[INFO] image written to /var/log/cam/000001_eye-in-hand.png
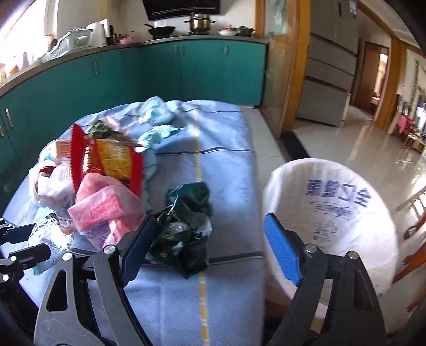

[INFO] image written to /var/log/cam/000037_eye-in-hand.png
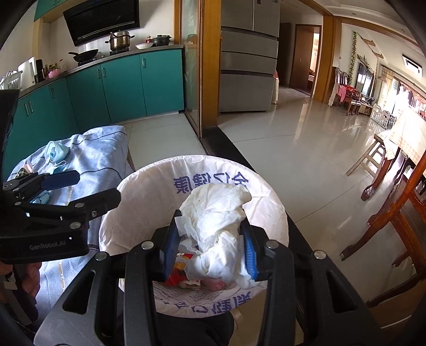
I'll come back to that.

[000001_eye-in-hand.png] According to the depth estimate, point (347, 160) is 109.8 centimetres from the camera.
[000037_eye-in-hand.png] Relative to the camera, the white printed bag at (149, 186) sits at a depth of 30.6 centimetres.
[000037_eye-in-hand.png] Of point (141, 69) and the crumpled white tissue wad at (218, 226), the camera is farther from point (141, 69).
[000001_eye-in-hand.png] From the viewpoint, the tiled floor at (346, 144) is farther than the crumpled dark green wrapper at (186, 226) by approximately 118.7 centimetres.
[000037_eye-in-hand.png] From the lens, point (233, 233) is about 9.6 centimetres away.
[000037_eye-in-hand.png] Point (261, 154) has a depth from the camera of 121.4 centimetres.
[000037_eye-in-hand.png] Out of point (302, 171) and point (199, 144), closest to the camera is point (302, 171).
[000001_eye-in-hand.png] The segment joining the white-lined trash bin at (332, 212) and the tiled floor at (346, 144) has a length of 161.1 centimetres.
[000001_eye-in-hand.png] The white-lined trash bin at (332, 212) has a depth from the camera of 28.6 centimetres.
